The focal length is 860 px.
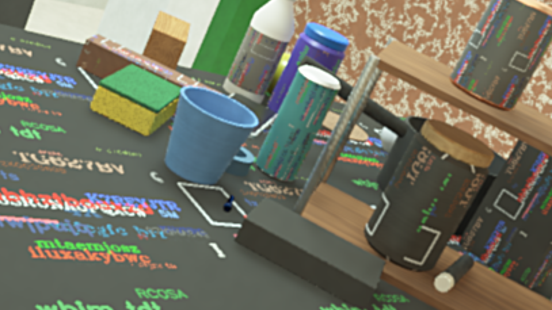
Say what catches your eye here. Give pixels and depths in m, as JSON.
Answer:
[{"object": "cup", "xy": [206, 134], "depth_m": 0.884}, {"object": "box", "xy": [530, 215], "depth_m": 1.044}, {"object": "can", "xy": [297, 123], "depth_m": 0.997}, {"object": "block", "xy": [167, 39], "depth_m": 1.123}]

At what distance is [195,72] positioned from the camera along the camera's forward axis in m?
1.292

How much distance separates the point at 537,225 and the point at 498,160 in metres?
0.199

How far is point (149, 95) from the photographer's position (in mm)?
990

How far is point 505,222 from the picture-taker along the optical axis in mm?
1064

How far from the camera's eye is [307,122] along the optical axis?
99.6 centimetres

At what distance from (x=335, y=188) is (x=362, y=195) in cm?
6.4

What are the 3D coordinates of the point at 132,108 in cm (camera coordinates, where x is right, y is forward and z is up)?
(-16.1, 96.3, 5.2)

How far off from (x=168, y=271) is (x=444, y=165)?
0.319 meters

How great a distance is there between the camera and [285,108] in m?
1.003

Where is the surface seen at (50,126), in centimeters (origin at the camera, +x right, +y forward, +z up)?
(-23.1, 88.2, 2.9)

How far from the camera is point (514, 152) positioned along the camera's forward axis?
1.059 metres

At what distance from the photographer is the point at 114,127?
954mm

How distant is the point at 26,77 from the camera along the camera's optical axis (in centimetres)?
97.5
